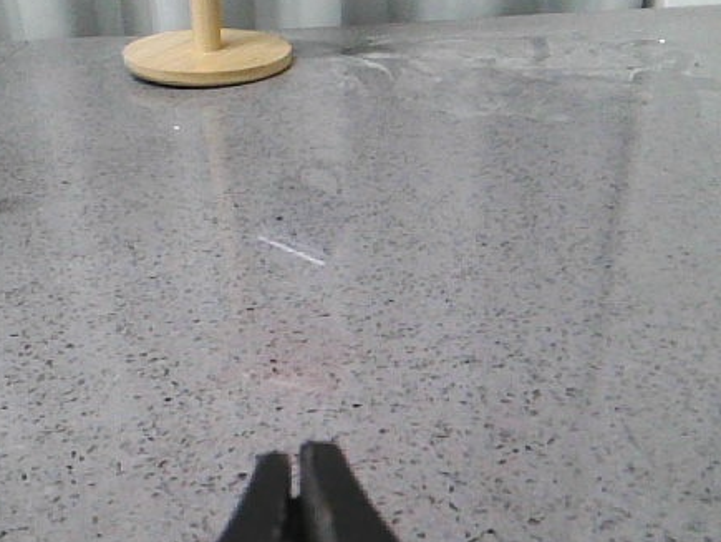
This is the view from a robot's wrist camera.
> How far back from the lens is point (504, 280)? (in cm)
32.2
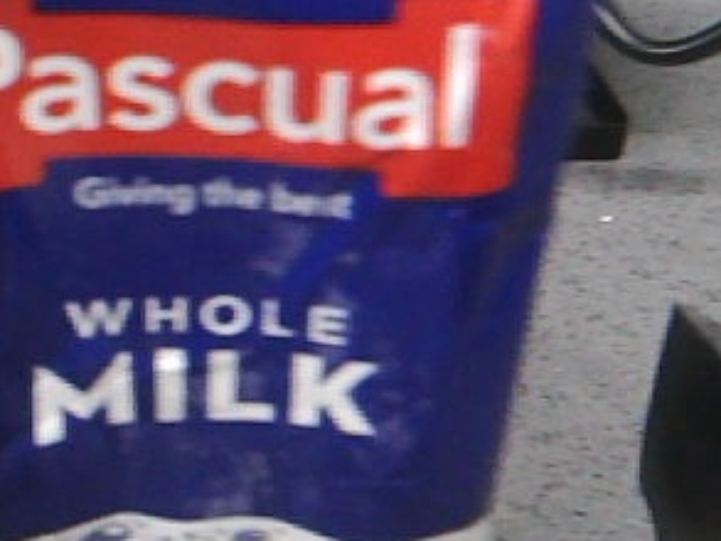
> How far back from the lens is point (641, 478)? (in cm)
11.0
